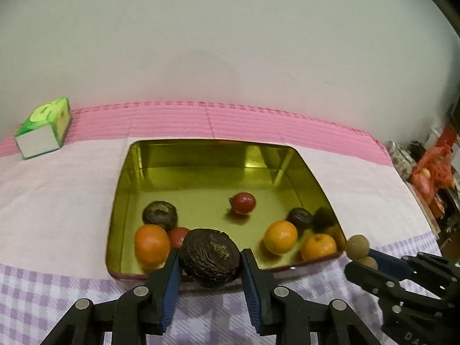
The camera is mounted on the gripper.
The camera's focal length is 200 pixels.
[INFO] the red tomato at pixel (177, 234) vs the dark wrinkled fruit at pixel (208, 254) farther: The red tomato
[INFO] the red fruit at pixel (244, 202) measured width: 30 millimeters
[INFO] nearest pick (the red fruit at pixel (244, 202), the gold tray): The red fruit
